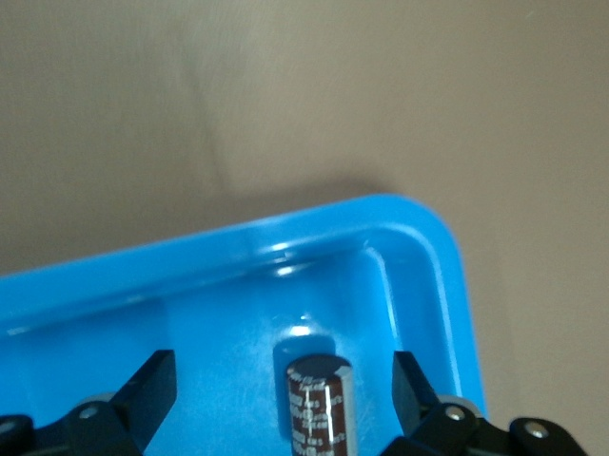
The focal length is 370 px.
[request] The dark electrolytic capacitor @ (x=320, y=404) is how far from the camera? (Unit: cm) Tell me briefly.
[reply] 14.8 cm, roughly.
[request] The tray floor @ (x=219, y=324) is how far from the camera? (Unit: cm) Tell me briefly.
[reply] 16.6 cm, roughly.
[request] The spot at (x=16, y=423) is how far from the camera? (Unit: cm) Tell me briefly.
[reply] 9.9 cm, roughly.
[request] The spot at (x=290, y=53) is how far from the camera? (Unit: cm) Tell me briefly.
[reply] 16.6 cm, roughly.
